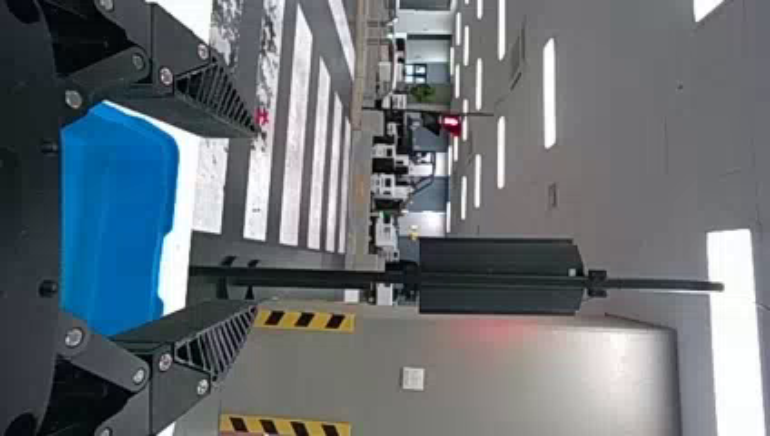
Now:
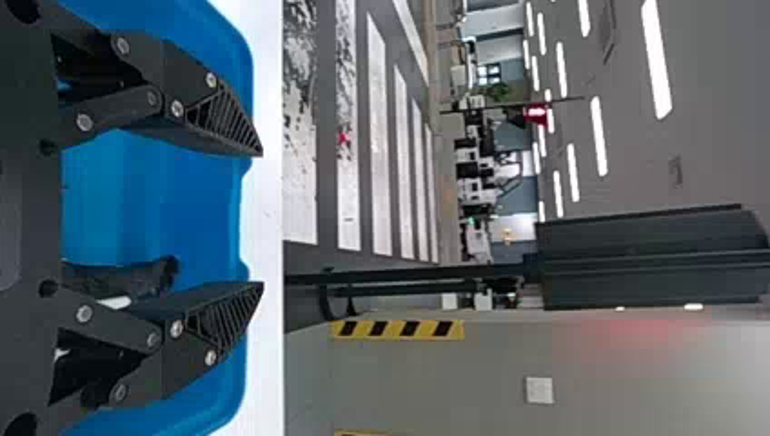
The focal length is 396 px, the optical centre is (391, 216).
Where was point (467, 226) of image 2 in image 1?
[377, 219]
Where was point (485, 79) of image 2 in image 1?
[411, 77]
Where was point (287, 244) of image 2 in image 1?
[194, 233]
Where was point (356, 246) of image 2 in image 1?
[262, 236]
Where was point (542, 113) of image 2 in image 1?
[455, 123]
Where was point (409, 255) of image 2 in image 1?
[315, 245]
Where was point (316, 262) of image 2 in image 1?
[220, 250]
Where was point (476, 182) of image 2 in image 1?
[390, 178]
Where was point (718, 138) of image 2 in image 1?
[583, 174]
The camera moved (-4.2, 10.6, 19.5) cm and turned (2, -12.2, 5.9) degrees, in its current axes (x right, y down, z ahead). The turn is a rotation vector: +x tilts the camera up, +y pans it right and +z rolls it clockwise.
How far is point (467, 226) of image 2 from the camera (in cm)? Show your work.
In image 1: (377, 219)
Lens distortion: small
With the camera's turn undone = (377, 219) rotated by (-2, 12.2, -5.9) degrees = (463, 230)
Disparity in x = 463 - 467 = -4 px, too small to triangulate
Estimated depth ≈ 944.1 cm
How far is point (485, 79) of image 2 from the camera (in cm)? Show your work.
In image 1: (411, 77)
Lens distortion: small
With the camera's turn undone = (411, 77) rotated by (-2, 12.2, -5.9) degrees = (483, 83)
Disparity in y = 83 - 79 = 4 px, too small to triangulate
Estimated depth ≈ 828.2 cm
